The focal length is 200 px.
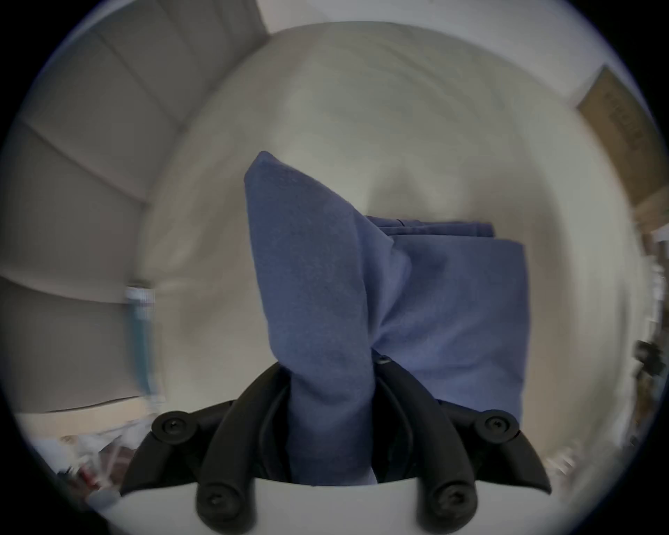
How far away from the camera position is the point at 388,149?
18.2cm

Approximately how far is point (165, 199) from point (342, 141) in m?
0.283

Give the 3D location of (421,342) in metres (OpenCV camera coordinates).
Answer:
(0.069, 0.059, 0.142)

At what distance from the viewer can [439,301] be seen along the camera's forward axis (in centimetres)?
13.8

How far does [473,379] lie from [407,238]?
0.137 meters

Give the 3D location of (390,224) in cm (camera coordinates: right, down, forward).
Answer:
(4.9, -3.9, 16.7)

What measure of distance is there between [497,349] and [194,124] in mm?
553

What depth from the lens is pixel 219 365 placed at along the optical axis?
0.170 metres

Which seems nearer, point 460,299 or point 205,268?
point 460,299

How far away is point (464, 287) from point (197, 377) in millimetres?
295

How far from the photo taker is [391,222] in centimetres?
16.7

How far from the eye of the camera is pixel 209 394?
6.55 inches

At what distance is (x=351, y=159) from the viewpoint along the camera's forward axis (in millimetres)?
185

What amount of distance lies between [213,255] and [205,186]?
104mm

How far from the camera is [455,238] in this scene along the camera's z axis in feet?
0.508

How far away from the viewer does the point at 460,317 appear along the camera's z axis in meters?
0.142

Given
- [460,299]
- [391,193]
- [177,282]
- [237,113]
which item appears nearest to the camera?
[460,299]

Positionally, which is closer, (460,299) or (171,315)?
(460,299)

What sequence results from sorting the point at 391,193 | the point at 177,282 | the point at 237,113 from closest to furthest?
the point at 391,193
the point at 177,282
the point at 237,113

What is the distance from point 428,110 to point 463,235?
18.4cm

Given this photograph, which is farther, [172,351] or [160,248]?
[160,248]

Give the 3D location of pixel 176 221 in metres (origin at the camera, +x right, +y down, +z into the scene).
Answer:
(-0.220, -0.066, 0.214)

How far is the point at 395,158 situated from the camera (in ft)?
0.587
